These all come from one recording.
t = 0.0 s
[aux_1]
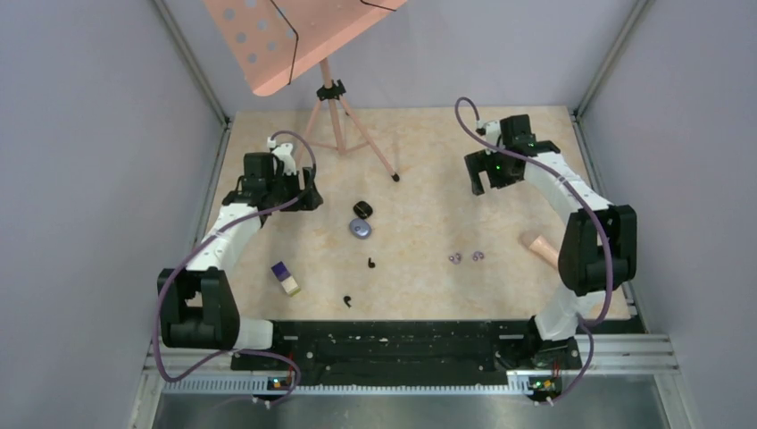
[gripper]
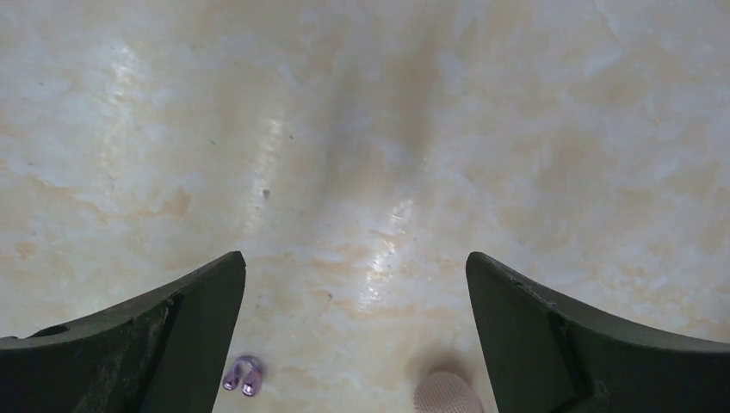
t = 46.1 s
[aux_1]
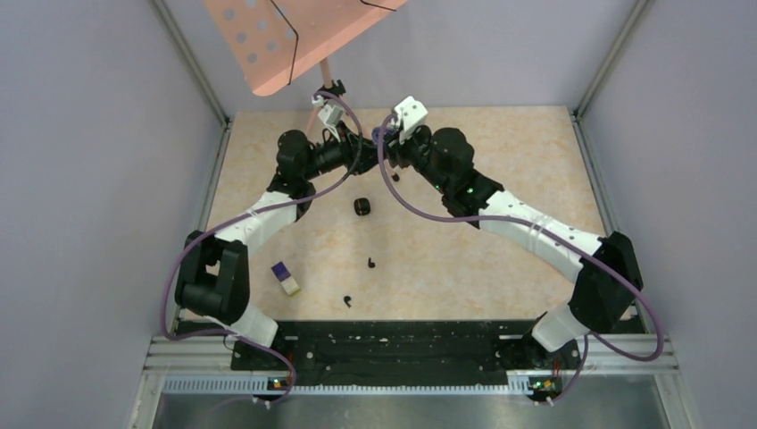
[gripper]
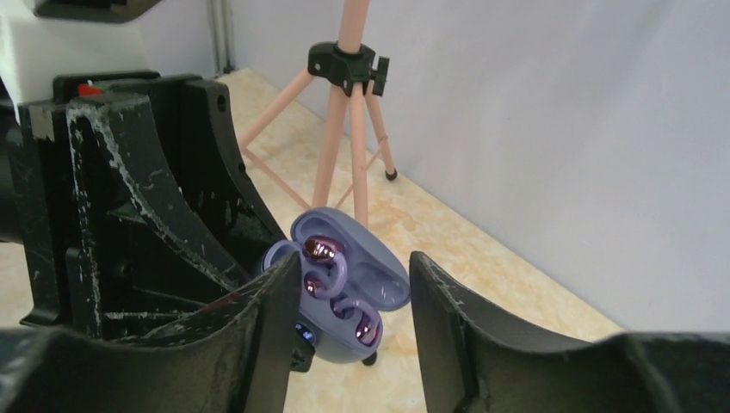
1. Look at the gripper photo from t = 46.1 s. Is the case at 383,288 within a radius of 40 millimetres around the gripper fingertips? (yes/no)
Yes.
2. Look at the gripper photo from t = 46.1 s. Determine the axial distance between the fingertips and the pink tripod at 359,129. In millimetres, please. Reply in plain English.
Measured along the approach axis, the fingertips are short of the pink tripod at 359,129 by 187 millimetres.
